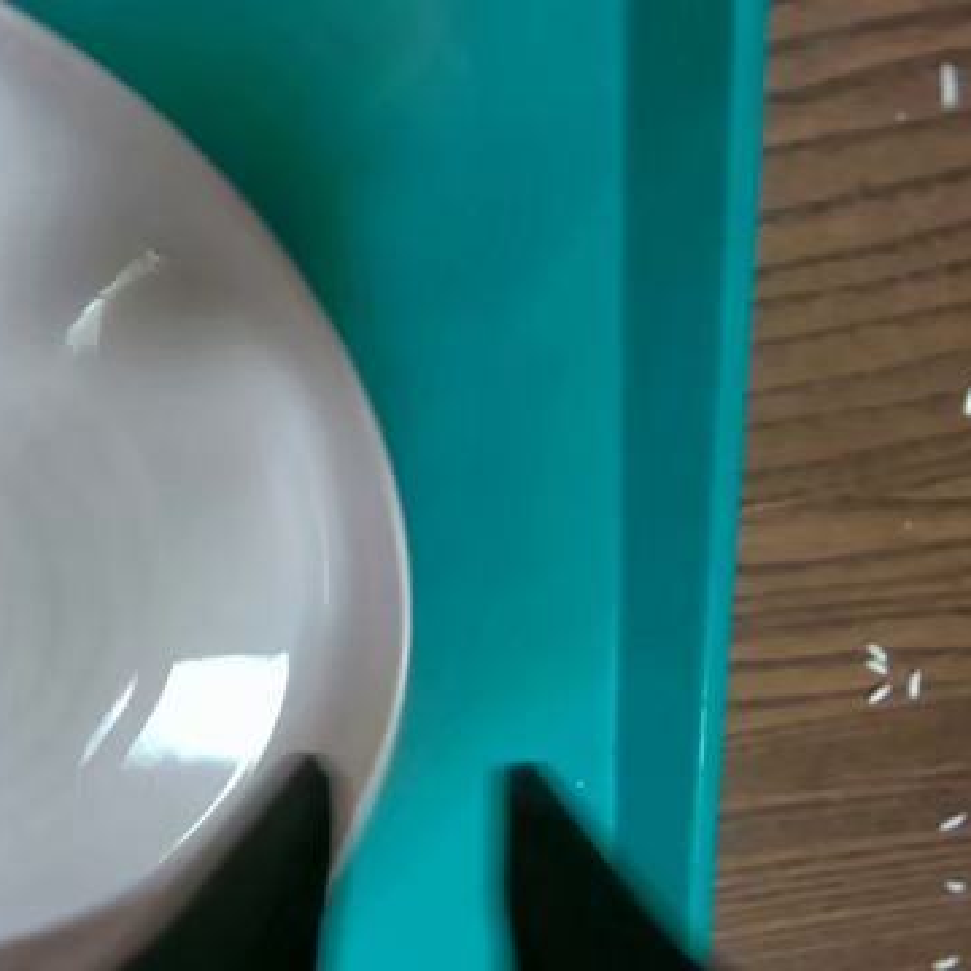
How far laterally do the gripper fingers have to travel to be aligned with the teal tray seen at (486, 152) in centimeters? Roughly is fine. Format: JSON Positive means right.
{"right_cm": 1}

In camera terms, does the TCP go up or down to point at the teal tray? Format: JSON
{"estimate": "up"}

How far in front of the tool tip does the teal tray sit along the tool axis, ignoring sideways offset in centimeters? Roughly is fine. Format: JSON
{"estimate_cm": 8}

